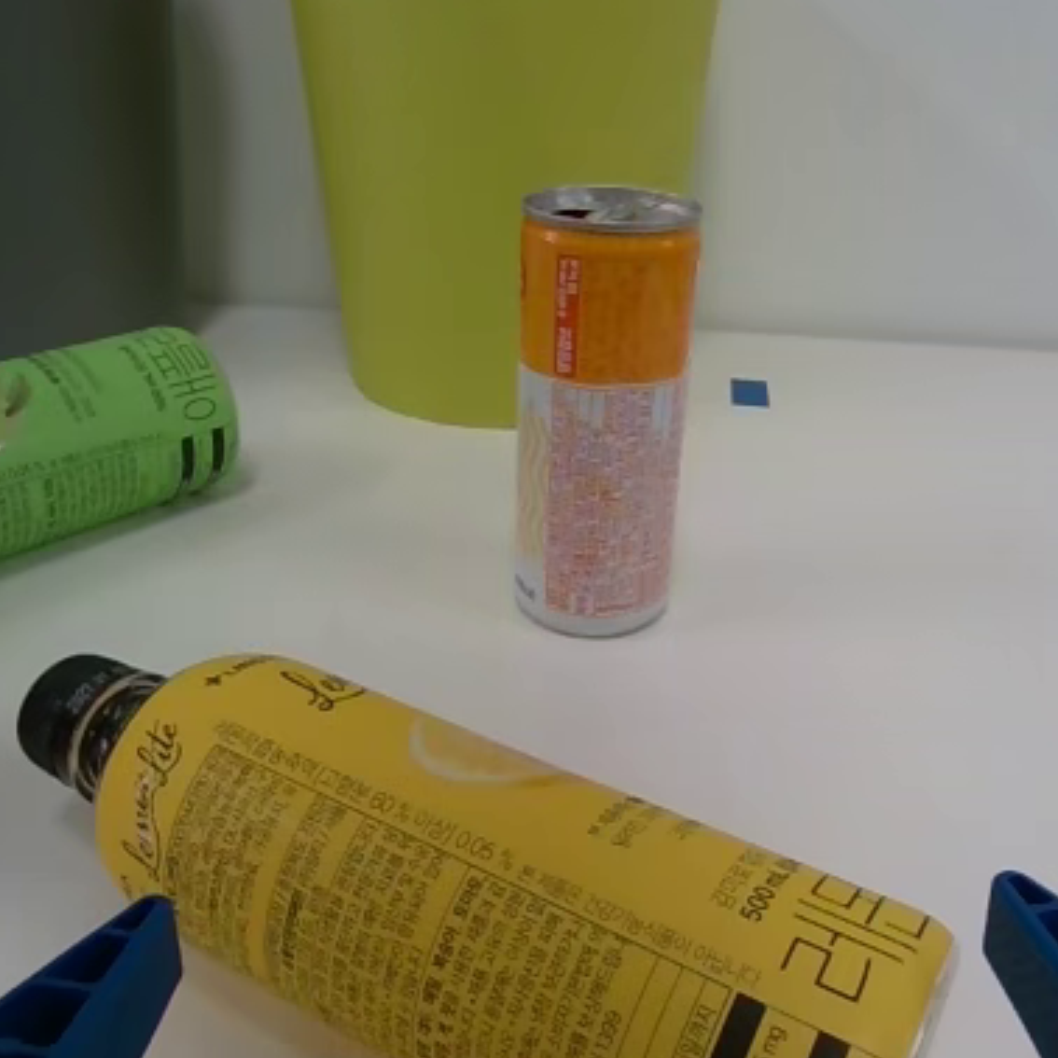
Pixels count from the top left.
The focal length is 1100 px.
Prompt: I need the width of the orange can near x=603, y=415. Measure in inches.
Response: 2.0 inches

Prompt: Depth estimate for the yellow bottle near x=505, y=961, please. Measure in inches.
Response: 7.1 inches

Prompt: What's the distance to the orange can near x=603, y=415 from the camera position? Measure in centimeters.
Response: 31.8 centimeters

